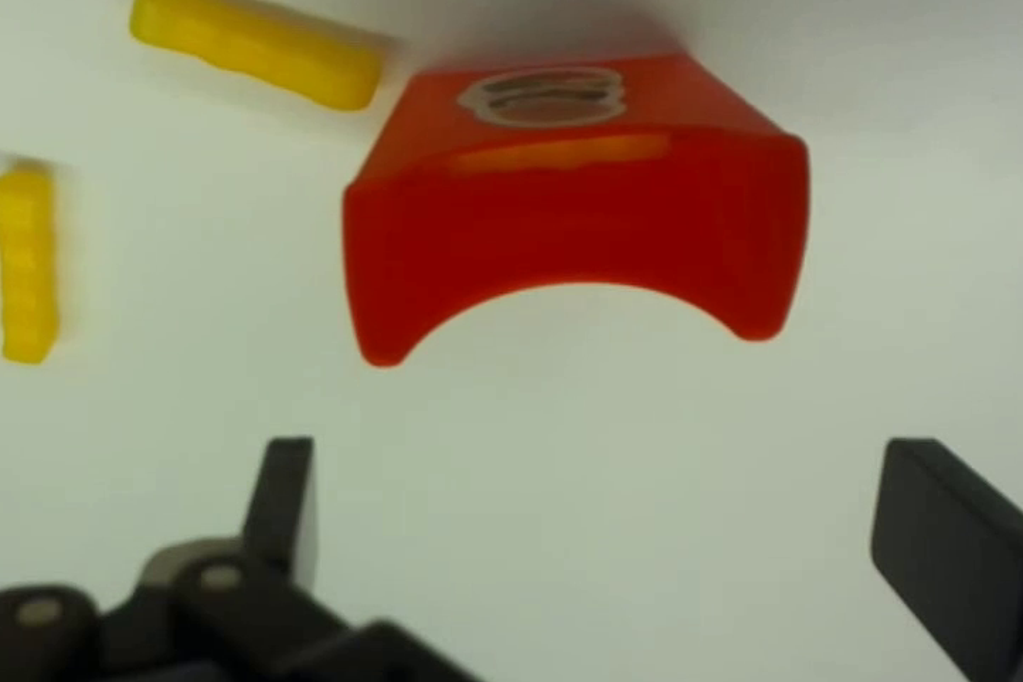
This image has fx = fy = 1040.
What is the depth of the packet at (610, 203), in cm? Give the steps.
Physical size ~ 7.6 cm
Opposite edges: (343, 221), (808, 190)
Size in pixels = sqrt((808 - 343)**2 + (221 - 190)**2) = 466 px
Distance = focal length * physical size / size in pixels = 1040 * 7.6 / 466 = 17.0 cm
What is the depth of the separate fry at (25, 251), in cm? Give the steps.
Physical size ~ 5.3 cm
Opposite edges: (22, 160), (29, 363)
Size in pixels = sqrt((29 - 22)**2 + (363 - 160)**2) = 203 px
Distance = focal length * physical size / size in pixels = 1040 * 5.3 / 203 = 27.2 cm
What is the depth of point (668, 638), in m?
0.332
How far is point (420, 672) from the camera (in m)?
0.093
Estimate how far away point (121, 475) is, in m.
0.309
